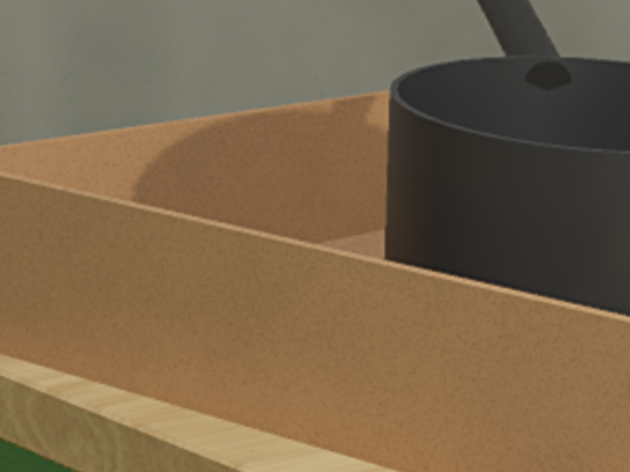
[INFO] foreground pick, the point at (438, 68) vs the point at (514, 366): the point at (514, 366)
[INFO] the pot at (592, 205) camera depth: 939 millimetres
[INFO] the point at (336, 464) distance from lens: 910 millimetres
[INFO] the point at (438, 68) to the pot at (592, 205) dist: 148 millimetres
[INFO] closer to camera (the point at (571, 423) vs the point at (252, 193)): the point at (571, 423)
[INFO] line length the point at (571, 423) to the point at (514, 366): 30 millimetres
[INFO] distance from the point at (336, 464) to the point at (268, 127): 332 millimetres
